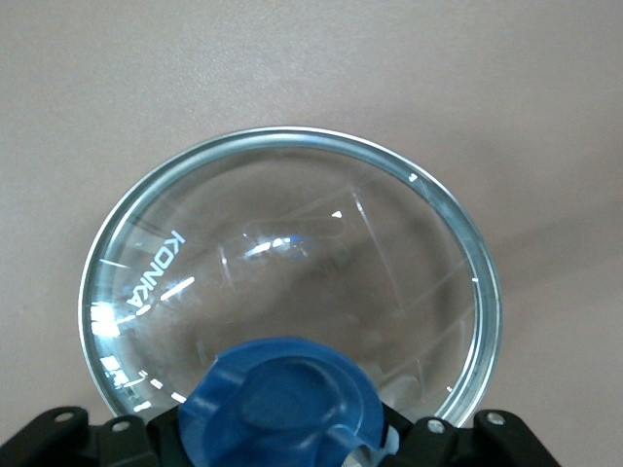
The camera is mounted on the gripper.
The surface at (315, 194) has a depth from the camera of 175 millimeters.
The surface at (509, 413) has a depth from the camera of 105 millimeters.
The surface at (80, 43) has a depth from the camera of 159 millimeters.
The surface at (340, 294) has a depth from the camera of 187 millimeters.
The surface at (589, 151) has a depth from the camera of 188 millimeters.
